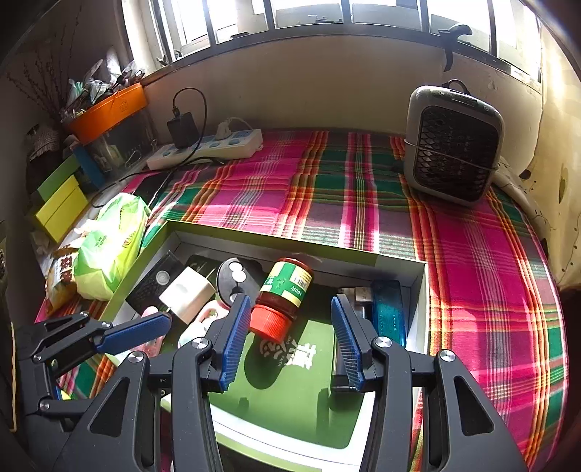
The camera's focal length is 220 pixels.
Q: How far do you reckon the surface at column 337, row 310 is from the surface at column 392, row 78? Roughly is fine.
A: 39 cm or so.
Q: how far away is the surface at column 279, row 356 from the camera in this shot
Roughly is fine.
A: Close to 14 cm.
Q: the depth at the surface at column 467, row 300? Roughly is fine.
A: The depth is 14 cm.
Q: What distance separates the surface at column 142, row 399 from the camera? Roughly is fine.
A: About 5 cm.
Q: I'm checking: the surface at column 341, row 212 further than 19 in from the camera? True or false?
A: false
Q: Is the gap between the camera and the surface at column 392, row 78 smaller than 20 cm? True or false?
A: false
